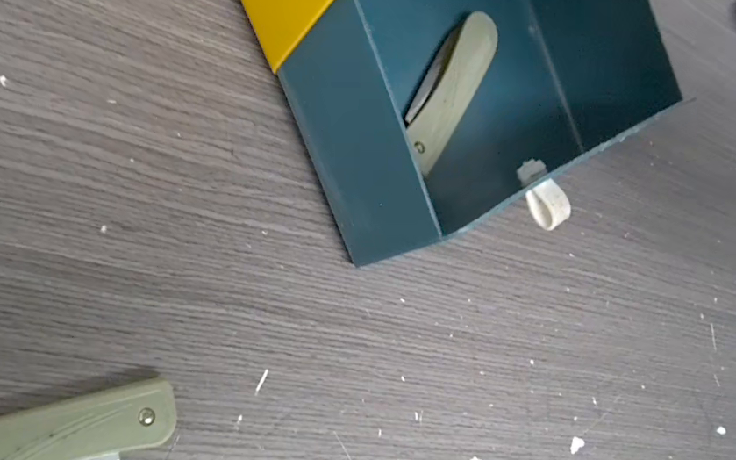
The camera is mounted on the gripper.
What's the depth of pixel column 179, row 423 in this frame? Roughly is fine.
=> About 0.20 meters.
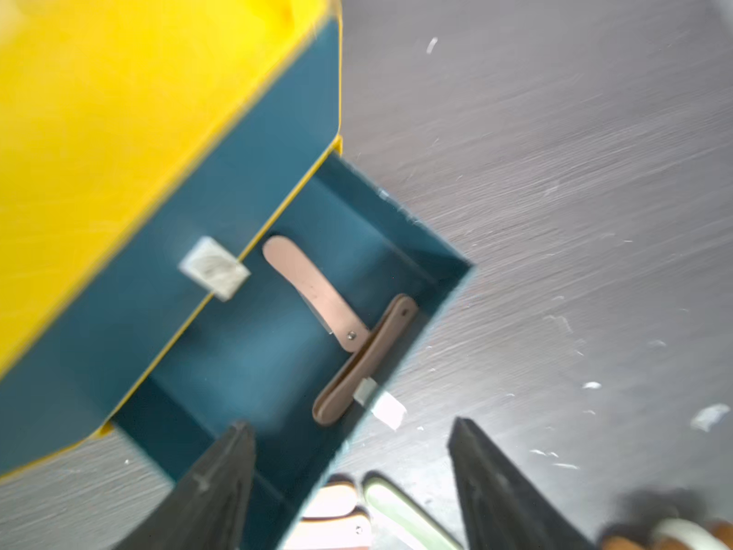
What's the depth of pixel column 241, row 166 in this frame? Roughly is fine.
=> About 0.11 meters.
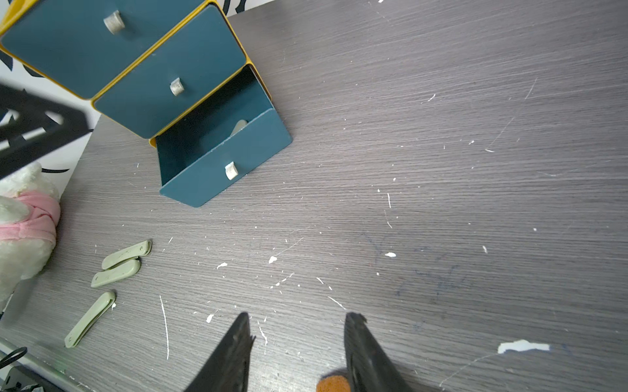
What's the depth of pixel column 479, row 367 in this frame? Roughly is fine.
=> About 0.18 meters.
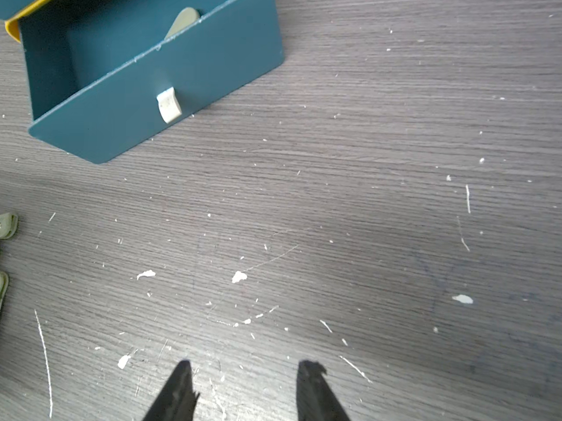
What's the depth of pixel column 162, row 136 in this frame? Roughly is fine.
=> About 0.25 meters.
